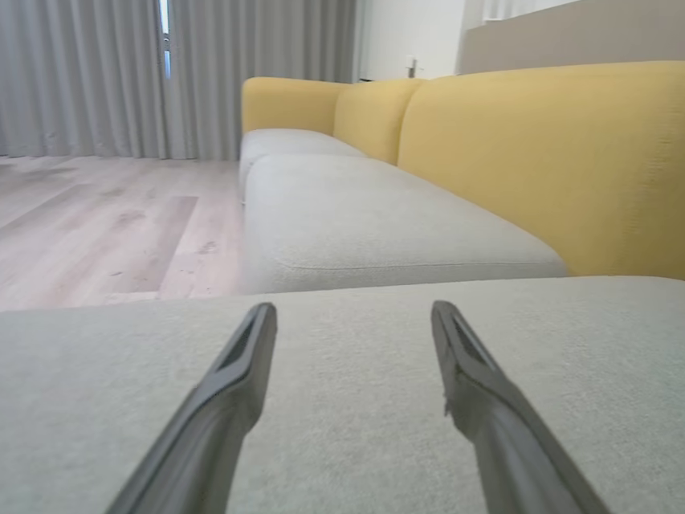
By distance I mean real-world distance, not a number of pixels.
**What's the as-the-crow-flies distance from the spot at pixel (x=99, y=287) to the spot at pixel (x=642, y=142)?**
approx. 1.4m

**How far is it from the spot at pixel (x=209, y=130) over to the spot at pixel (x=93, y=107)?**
approx. 0.9m

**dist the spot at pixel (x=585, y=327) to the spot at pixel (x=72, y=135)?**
approx. 3.8m

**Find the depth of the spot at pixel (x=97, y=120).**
approx. 3.1m

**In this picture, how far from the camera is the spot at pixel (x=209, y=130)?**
approx. 3.3m

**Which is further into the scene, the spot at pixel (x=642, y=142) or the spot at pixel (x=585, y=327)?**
the spot at pixel (x=642, y=142)

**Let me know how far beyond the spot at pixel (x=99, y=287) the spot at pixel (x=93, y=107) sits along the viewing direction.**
approx. 1.9m

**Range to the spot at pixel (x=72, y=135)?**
approx. 3.1m

